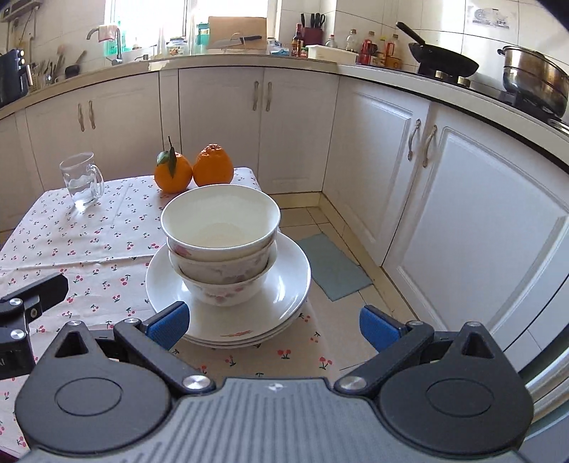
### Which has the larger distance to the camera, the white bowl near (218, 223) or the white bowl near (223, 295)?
white bowl near (218, 223)

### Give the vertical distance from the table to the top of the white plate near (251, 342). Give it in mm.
38

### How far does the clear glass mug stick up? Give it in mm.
96

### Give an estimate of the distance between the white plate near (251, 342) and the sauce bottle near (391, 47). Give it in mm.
1691

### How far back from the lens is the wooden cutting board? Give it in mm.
1109

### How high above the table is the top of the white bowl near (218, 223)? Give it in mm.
114

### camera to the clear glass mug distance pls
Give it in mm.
410

